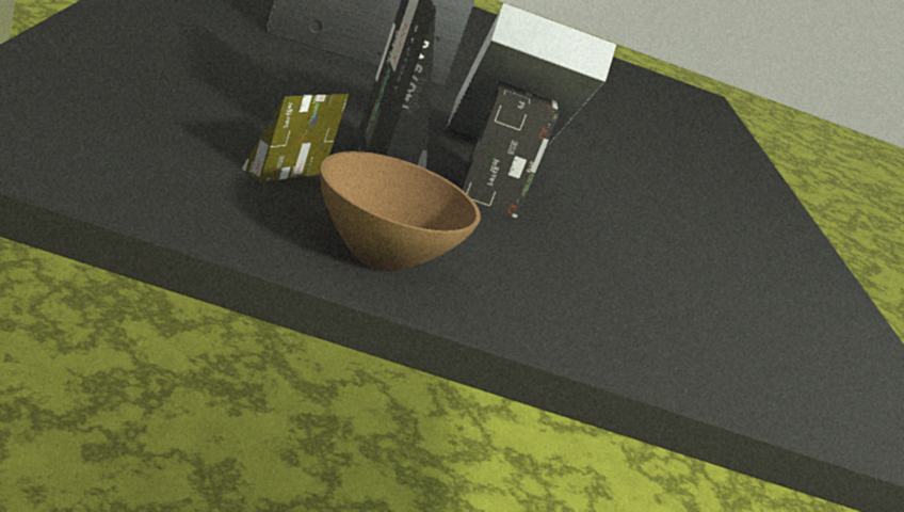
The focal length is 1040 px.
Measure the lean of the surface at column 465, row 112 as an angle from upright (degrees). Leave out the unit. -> 54
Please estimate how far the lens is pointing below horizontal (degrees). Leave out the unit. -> 24
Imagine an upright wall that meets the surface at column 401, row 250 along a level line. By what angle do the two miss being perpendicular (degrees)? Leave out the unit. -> 57
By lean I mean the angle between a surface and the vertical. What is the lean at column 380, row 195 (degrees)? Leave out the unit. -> 36
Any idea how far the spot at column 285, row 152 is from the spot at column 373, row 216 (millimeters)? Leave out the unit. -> 140
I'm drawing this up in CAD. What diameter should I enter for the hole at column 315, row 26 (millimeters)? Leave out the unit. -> 13
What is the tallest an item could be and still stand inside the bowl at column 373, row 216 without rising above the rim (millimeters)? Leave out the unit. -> 44
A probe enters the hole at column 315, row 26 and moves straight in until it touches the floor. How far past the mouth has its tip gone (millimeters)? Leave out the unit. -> 4
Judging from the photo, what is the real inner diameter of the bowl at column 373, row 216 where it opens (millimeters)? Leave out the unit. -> 102
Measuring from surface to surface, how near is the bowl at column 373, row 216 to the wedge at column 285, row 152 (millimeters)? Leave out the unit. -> 53
